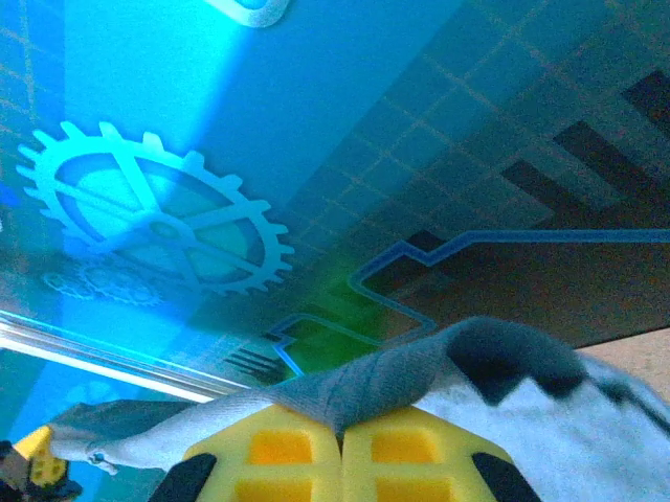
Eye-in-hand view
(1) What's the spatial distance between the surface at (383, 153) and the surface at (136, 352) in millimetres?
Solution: approximately 779 millimetres
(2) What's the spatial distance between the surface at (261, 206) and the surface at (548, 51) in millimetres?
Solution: approximately 254 millimetres
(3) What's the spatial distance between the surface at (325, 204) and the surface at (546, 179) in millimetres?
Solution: approximately 176 millimetres
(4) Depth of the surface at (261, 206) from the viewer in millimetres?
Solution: approximately 381 millimetres
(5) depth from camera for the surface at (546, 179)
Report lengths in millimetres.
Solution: approximately 293 millimetres
